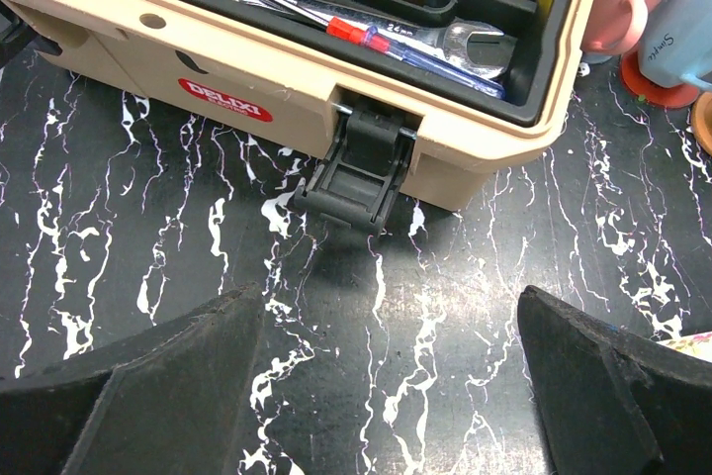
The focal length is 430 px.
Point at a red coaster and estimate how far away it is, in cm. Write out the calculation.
Location: (673, 98)
Endpoints: (621, 64), (688, 105)
Apparent size = sqrt((688 - 621)^2 + (105 - 64)^2) = 79 px
Real size ≈ 8.1 cm
Distance from the camera = focal length * real size / apparent size = 430 * 8.1 / 79 = 44.1 cm
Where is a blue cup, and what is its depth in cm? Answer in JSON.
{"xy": [699, 32], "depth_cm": 36.0}
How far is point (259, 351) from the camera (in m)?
0.351
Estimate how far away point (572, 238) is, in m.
0.395
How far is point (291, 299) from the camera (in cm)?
36.4
